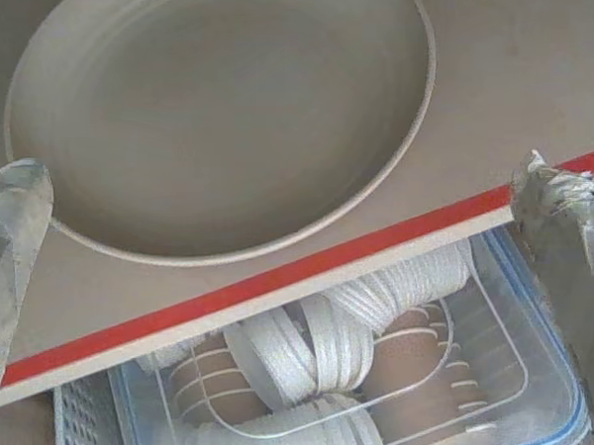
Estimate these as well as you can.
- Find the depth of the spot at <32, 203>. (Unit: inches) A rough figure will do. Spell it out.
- Four inches
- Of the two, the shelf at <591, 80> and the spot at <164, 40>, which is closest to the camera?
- The shelf at <591, 80>
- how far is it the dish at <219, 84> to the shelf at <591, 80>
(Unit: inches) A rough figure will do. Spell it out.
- Seven inches
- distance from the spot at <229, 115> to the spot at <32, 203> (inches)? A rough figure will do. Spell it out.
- Eight inches
